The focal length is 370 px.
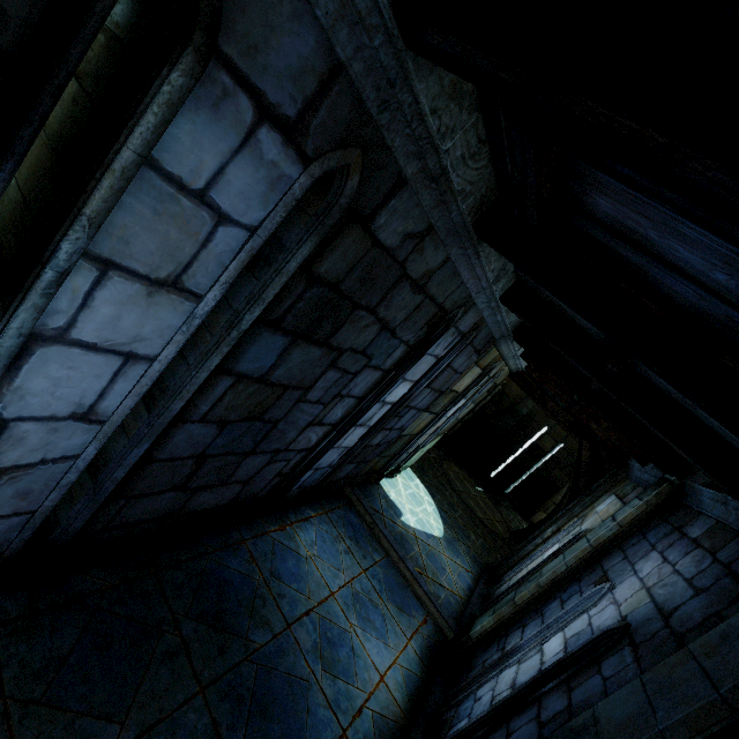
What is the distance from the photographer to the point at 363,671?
4.24 metres

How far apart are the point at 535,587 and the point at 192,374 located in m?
5.52

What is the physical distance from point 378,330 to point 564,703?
11.2 feet

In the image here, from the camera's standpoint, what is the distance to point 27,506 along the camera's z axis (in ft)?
7.55

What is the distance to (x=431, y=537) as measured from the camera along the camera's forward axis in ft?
26.8

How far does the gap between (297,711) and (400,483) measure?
19.6ft

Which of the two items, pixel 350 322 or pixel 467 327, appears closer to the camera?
pixel 350 322

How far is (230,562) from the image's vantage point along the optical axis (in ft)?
13.3

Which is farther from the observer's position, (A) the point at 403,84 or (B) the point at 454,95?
(B) the point at 454,95

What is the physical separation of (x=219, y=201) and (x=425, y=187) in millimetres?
1365

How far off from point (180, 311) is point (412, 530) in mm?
7153

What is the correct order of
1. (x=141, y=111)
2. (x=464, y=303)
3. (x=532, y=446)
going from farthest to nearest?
(x=532, y=446) → (x=464, y=303) → (x=141, y=111)

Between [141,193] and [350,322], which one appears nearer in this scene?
[141,193]

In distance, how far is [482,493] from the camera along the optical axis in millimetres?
14258

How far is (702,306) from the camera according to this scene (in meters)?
1.95

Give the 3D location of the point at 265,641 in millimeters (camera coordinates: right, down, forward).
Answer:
(-1040, 2707, 3678)

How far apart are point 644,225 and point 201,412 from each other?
2905mm

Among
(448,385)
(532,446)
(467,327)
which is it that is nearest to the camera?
(467,327)

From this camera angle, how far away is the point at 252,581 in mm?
4086

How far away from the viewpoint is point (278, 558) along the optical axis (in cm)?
460

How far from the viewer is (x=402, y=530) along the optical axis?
24.5 ft

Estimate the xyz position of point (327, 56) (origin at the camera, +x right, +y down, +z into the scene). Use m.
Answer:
(-0.17, -1.30, 1.53)

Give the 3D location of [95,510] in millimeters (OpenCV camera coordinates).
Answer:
(-2057, 1061, 2771)
